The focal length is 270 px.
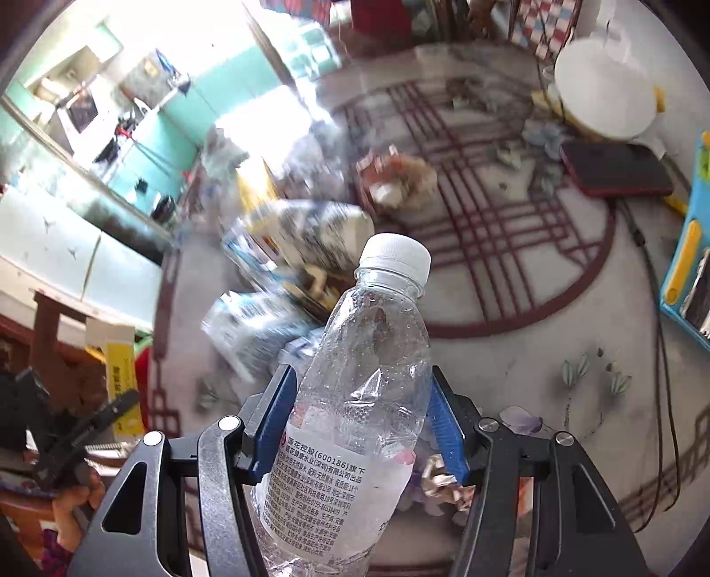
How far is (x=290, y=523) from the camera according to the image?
73 millimetres

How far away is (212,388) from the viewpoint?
263mm

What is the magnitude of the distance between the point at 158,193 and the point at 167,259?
6.476 ft

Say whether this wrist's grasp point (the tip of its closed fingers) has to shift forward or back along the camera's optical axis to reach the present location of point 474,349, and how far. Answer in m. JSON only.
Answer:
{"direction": "forward", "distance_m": 0.069}

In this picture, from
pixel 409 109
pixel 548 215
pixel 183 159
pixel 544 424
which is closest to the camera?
pixel 544 424

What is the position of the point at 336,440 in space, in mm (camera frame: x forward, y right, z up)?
(84, -7, -48)

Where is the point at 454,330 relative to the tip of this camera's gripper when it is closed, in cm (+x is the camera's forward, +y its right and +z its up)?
(7.9, 7.7, 1.2)

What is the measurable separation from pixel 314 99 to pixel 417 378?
53.7cm

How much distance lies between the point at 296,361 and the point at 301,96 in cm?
54.1

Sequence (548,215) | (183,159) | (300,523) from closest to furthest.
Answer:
1. (300,523)
2. (548,215)
3. (183,159)

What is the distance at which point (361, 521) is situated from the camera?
0.07 meters

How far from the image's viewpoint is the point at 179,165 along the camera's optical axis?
1.93 m

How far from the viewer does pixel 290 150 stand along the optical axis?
1.211ft

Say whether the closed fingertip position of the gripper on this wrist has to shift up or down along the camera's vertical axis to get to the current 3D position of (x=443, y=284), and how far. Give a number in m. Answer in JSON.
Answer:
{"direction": "up", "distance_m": 0.050}

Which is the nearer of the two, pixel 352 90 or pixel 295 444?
pixel 295 444

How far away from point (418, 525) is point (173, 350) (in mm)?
347

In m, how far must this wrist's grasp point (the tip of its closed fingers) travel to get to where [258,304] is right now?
0.12

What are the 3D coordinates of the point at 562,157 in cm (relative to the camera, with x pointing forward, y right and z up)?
(22.0, 24.2, 16.7)

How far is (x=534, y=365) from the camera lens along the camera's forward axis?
177mm

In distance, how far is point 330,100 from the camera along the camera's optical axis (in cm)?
40.0

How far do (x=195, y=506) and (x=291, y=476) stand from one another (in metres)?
0.29

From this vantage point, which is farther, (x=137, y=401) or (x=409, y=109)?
(x=409, y=109)

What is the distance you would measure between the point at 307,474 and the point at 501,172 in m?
0.31

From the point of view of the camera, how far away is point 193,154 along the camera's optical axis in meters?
2.12

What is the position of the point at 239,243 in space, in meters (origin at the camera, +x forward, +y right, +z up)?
(0.275, -0.127, 0.061)

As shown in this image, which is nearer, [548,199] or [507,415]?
[507,415]

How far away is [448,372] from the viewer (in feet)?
0.65
